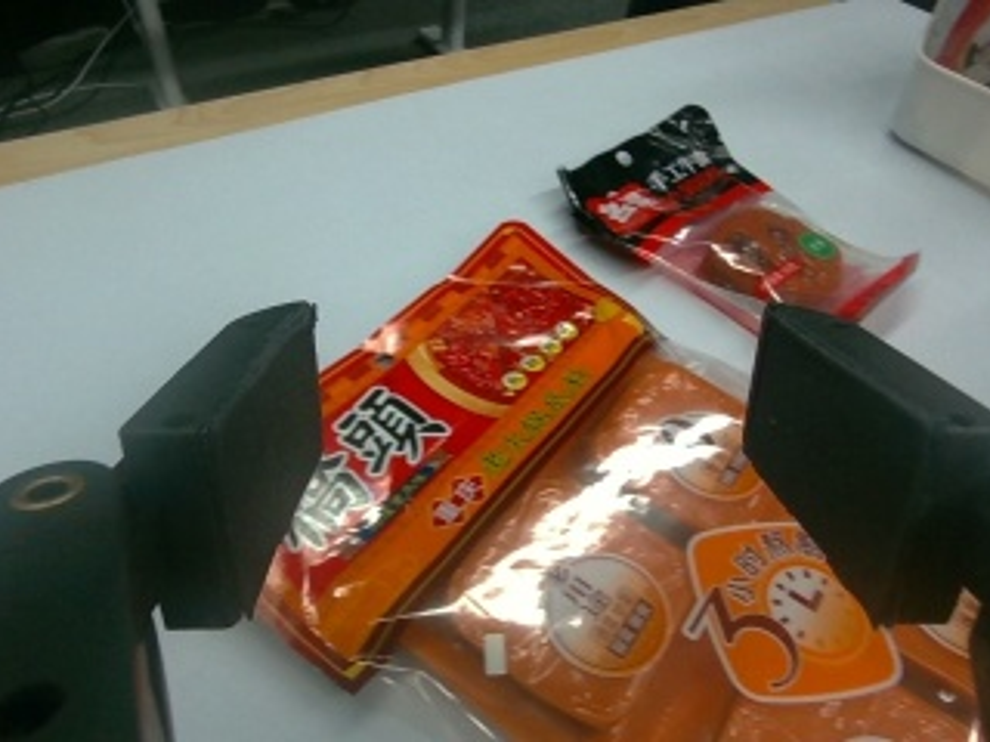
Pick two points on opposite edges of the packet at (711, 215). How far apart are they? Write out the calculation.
Physical size ≈ 14.6 cm
Endpoints: (615, 149), (860, 318)
Size in pixels = √((860 - 615)² + (318 - 149)²) = 298 px
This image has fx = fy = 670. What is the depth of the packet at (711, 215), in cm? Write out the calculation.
Distance from the camera = focal length · physical size / size in pixels = 670 · 14.6 / 298 = 32.8 cm
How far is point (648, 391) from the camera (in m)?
0.240
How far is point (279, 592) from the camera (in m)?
0.189
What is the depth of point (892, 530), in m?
0.077
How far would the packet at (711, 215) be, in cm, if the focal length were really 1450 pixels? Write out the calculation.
Distance from the camera = focal length · physical size / size in pixels = 1450 · 14.6 / 298 = 71.0 cm
